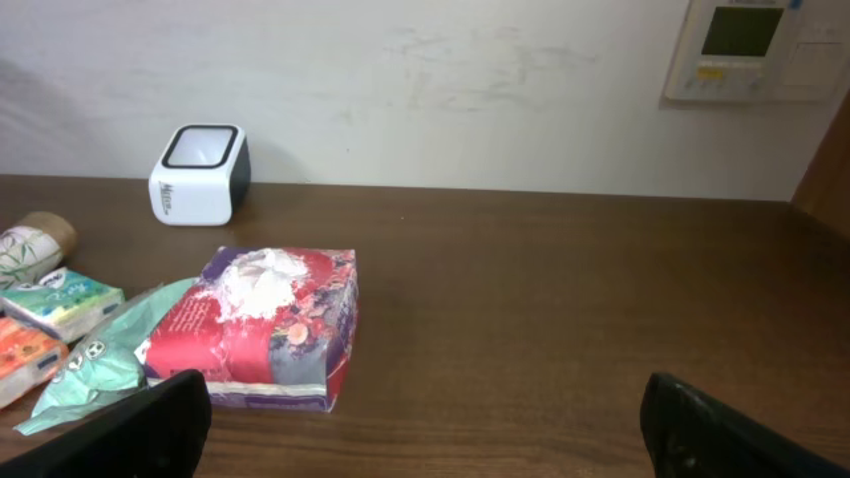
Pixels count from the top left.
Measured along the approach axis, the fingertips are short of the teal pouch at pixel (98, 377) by 13.1 cm.
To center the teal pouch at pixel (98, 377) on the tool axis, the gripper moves 20.0 cm left and 11.7 cm down.
